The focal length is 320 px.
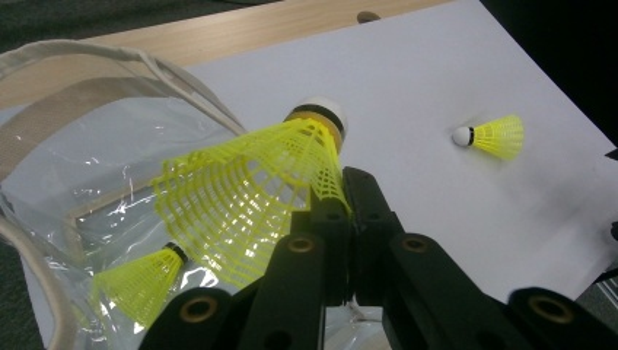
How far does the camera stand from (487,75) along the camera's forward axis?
0.54 metres

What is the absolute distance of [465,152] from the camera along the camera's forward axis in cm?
46.1

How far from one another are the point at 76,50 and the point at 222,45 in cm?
28.3

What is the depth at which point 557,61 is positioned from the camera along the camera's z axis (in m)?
0.60

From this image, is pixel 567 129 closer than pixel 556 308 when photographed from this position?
No

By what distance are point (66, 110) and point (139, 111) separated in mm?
130

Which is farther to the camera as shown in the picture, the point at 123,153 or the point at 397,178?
the point at 397,178

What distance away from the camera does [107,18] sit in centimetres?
122.5

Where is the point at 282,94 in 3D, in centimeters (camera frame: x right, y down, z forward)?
(-3.7, -11.0, 43.0)

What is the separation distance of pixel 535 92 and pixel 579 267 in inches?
11.74

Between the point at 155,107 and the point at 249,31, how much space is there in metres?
0.20

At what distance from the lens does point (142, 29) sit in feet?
1.46

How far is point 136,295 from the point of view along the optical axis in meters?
0.27

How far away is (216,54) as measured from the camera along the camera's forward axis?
457 millimetres

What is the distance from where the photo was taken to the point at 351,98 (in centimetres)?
45.4

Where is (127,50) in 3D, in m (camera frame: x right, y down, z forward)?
(-0.109, -0.075, 0.188)

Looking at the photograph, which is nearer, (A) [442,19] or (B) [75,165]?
(B) [75,165]
